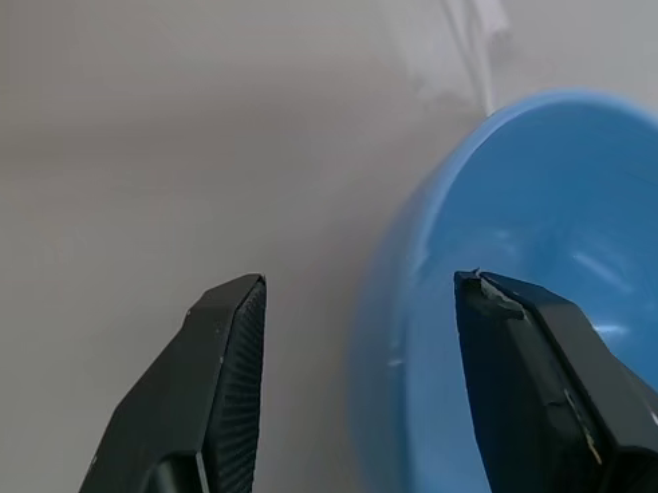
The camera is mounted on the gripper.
From the lens, the point at [166, 393] is about 7 centimeters away.
The point at [259, 294] and the point at [213, 343] sit about 2 centimeters from each other.
In camera coordinates, the point at [192, 331] has a depth of 7 centimeters.
